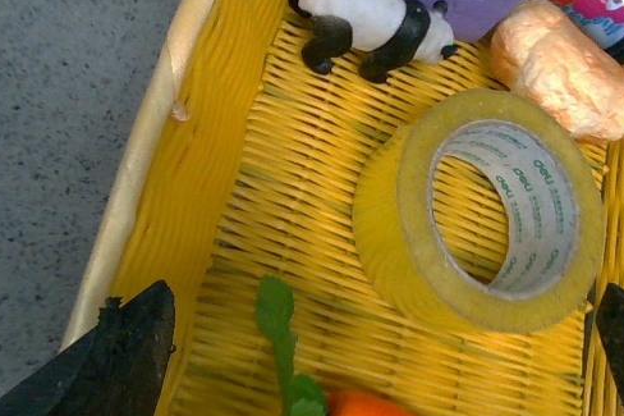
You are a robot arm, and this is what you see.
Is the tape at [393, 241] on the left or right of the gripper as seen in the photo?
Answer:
right
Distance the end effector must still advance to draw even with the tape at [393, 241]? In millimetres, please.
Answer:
98 mm
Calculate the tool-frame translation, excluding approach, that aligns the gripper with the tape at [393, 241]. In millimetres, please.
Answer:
right 14 mm, down 51 mm
